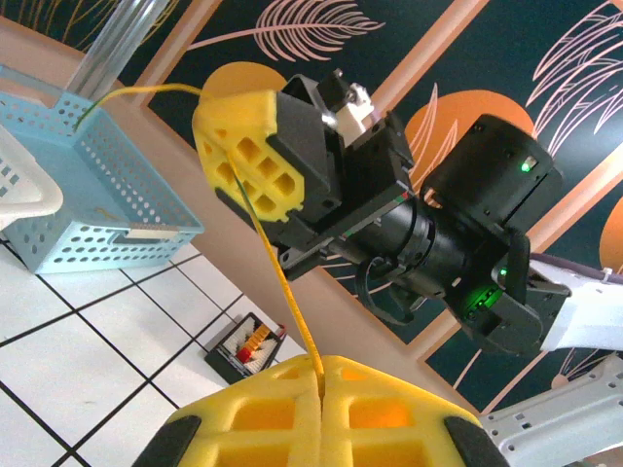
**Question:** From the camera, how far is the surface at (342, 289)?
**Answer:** The depth is 703 millimeters.

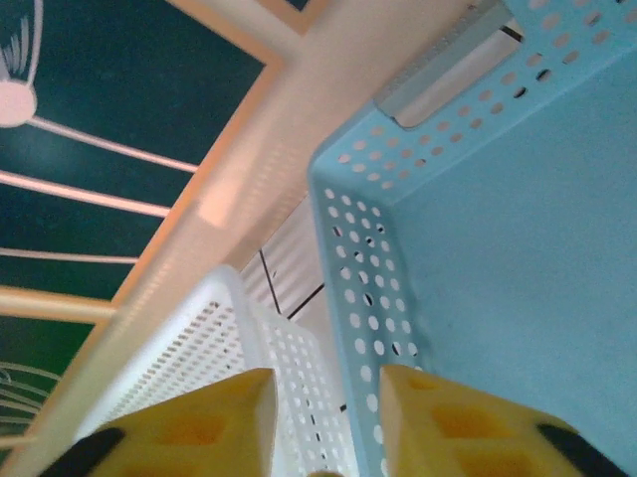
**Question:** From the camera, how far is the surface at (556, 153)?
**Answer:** The depth is 225 millimeters.

